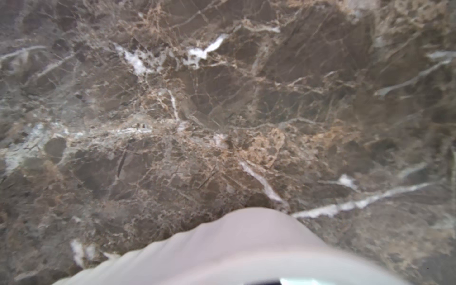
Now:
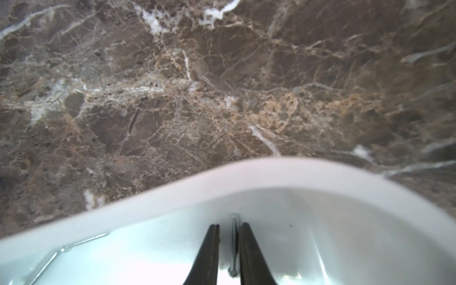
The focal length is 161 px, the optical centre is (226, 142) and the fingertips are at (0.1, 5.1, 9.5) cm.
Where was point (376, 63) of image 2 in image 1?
[352, 97]
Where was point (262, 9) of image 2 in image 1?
[244, 49]
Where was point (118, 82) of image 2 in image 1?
[102, 124]
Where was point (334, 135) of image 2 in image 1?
[320, 166]
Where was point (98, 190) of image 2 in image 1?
[87, 239]
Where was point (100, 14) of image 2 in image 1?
[79, 55]
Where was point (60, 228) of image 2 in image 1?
out of view
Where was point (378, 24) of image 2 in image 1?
[351, 61]
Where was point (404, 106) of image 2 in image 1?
[380, 136]
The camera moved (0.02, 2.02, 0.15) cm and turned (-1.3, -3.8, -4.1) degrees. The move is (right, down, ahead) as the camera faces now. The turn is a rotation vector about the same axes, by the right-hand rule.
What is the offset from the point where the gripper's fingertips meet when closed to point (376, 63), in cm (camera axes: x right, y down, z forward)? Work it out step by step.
In image 1: (352, 97)
Lens distortion: small
Corrected for the turn = (352, 97) rotated by (1.3, 3.8, 4.1) degrees = (374, 100)
Disparity in y = 100 - 63 = 37 px
Pixels from centre = 100 - 142 = -42 px
Depth = (focal length * move down - pixels from centre * move ahead) / disparity = (161 * 2.02 - (-42) * 0.15) / 37 = (325.22 - (-6.3)) / 37 = 331.52 / 37 = 9.0 cm
Right of the camera ≈ 8.4 cm
Down from the camera ≈ -4.2 cm
From the fingertips = (right, down, depth) - fingertips = (8.4, -4.2, 9.0) - (0.1, 5.1, 9.5) = (8.3, -9.3, -0.5) cm
Would closing now pinch that exact spot? no
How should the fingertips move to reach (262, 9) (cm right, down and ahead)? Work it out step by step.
In image 1: (244, 49)
Lens distortion: small
Corrected for the turn = (244, 49) rotated by (1.3, 3.8, 4.1) degrees = (262, 45)
Disparity in y = 45 - 9 = 36 px
Pixels from centre = 45 - 142 = -97 px
Depth = (focal length * move down - pixels from centre * move ahead) / disparity = (161 * 2.02 - (-97) * 0.15) / 36 = (325.22 - (-14.55)) / 36 = 339.77 / 36 = 9.4 cm
Right of the camera ≈ 2.1 cm
Down from the camera ≈ -7.3 cm
From the fingertips = (right, down, depth) - fingertips = (2.1, -7.3, 9.4) - (0.1, 5.1, 9.5) = (2.0, -12.4, -0.1) cm
Would closing now pinch that exact spot? no
